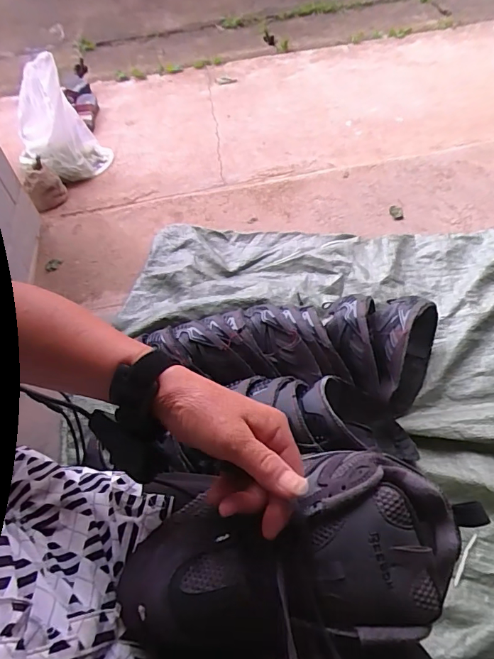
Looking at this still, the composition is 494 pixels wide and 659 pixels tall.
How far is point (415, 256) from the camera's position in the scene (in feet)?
3.431

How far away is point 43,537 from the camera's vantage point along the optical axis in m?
0.355

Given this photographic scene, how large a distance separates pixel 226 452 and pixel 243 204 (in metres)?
0.991

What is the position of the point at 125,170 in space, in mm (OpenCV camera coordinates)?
(-362, -472, 1308)

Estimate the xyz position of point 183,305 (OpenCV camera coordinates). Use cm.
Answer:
(-13.5, -5.2, 93.3)

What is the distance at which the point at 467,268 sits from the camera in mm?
1002

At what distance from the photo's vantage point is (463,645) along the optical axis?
2.059ft

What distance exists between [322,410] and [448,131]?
125.9cm

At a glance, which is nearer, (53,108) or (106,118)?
(53,108)

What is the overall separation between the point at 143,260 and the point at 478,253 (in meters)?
0.792

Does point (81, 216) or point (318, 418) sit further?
point (81, 216)

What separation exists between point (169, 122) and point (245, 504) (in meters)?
1.398

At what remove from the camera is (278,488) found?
283 millimetres

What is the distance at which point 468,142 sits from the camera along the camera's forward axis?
134.5 cm

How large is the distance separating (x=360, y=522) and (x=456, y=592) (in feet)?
1.733

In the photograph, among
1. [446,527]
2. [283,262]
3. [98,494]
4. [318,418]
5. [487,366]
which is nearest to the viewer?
[446,527]

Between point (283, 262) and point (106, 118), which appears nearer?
point (283, 262)

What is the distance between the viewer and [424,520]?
0.333 m

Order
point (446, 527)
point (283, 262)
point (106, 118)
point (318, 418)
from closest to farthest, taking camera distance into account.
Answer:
point (446, 527) → point (318, 418) → point (283, 262) → point (106, 118)

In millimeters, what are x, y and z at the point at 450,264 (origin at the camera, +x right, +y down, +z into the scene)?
(470, -150, 1016)

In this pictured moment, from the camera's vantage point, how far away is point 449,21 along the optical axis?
2007 millimetres

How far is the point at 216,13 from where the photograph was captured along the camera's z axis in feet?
7.075

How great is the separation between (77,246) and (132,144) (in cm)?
49.3
